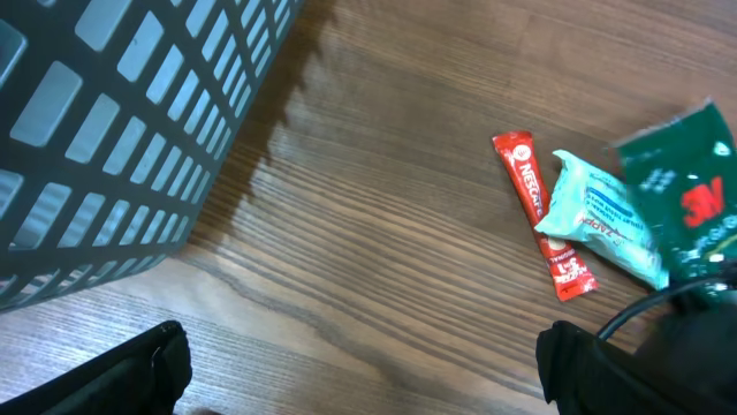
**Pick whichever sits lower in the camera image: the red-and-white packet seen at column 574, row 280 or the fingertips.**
The fingertips.

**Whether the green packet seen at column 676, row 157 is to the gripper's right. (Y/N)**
Y.

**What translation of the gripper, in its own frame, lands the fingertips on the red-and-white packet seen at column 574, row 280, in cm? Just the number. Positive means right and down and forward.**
17.6, 12.5, 19.1

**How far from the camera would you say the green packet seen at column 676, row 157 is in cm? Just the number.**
28.7

